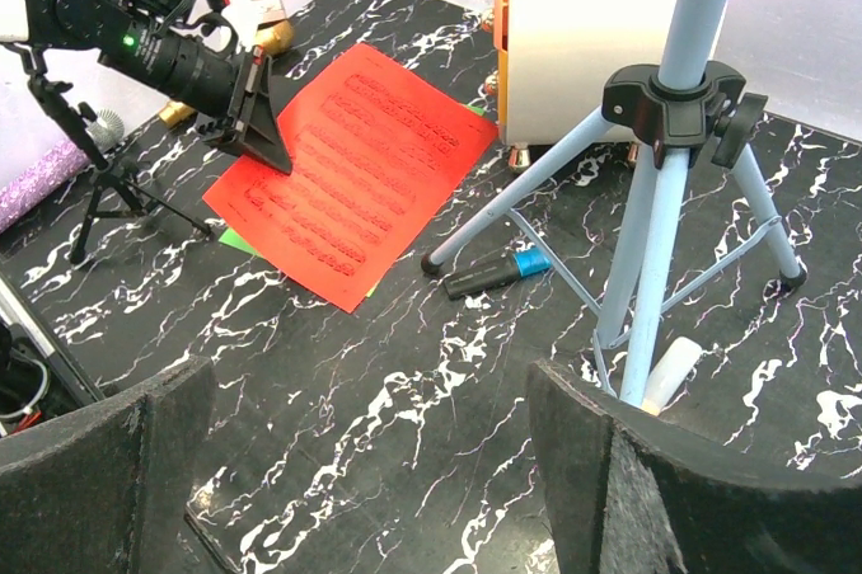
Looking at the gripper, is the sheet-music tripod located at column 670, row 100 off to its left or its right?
Right
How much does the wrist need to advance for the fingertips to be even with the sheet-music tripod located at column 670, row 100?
0.148 m
